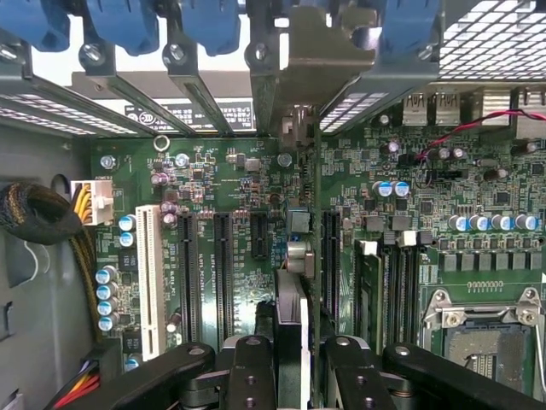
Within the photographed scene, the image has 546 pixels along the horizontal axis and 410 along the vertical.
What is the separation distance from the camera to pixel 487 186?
196 millimetres

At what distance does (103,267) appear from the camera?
192 mm

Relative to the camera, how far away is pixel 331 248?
0.192 meters

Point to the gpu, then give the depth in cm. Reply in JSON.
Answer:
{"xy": [294, 317], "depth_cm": 11.6}

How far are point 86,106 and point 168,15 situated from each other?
0.060 meters

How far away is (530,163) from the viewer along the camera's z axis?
7.73 inches

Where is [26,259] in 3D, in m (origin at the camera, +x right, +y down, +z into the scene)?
(-0.109, 0.022, 0.147)

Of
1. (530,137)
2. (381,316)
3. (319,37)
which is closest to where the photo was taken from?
(319,37)

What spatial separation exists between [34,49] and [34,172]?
0.092 metres

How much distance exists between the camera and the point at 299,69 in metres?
0.081

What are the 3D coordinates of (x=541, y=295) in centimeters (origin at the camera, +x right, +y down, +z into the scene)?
(16.4, 5.2, 20.2)

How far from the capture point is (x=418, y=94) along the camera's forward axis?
0.172 metres

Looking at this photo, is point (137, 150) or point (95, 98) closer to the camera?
point (95, 98)

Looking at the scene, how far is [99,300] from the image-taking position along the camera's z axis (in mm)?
191

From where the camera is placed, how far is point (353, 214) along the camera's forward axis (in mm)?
196

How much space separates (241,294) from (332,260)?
0.056 m

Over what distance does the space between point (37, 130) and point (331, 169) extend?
0.147 meters

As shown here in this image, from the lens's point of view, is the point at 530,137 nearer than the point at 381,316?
Yes
